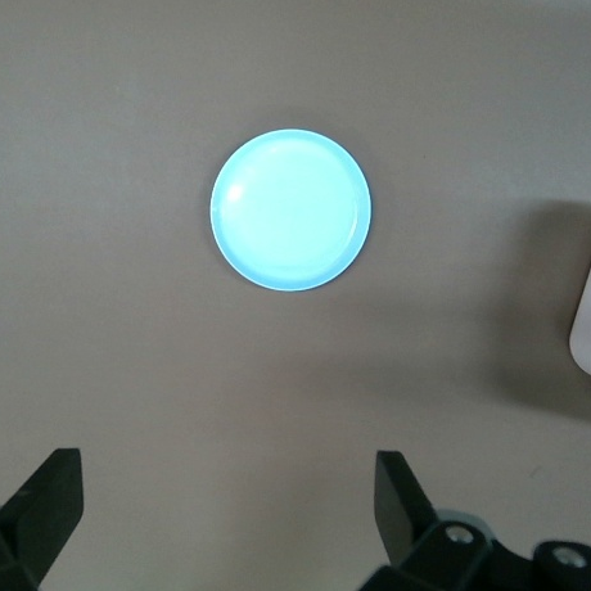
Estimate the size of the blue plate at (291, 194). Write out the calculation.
True size ≈ 18.6 cm
Edge pixels: (291, 130), (291, 291)
Apparent size = 291 - 130 = 161 px
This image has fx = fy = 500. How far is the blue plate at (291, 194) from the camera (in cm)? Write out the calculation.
Distance = focal length * true size / apparent size = 500 * 18.6 / 161 = 57.8 cm
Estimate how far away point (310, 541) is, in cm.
64.9
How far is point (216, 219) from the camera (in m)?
0.587
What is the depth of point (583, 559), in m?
0.093
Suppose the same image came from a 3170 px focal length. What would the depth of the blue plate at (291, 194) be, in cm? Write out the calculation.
Distance = focal length * true size / apparent size = 3170 * 18.6 / 161 = 366.2 cm
